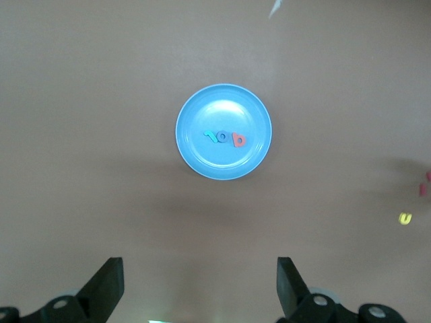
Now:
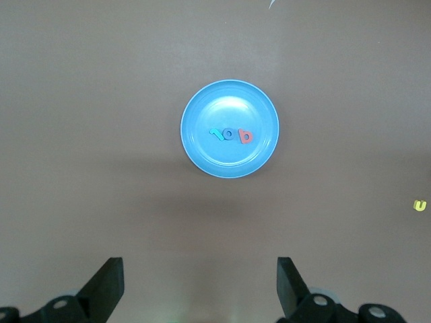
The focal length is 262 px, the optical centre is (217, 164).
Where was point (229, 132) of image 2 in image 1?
[223, 135]
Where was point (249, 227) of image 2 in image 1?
[238, 229]
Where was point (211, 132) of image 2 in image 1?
[205, 133]
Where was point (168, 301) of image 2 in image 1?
[154, 299]
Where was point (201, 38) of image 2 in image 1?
[201, 42]
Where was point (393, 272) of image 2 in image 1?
[377, 282]
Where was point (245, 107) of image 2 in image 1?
[240, 111]
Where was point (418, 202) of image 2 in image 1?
[404, 215]
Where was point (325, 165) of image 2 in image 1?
[315, 173]
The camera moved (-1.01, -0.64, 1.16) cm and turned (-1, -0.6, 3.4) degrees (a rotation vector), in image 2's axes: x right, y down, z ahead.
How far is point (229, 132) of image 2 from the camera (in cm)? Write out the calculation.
Same point in image 1: (223, 135)
Lens distortion: small
Without the rotation = (223, 135) rotated by (1, 0.6, -3.4) degrees = (224, 130)
Shift in x = 224 - 229 = -5 px, too small to triangulate
Estimated depth: about 54.3 cm
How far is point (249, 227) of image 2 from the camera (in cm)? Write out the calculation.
Same point in image 1: (238, 229)
Lens distortion: small
Without the rotation = (238, 229) rotated by (1, 0.6, -3.4) degrees = (244, 223)
Shift in x = 244 - 249 = -5 px, too small to triangulate
Estimated depth: about 59.4 cm
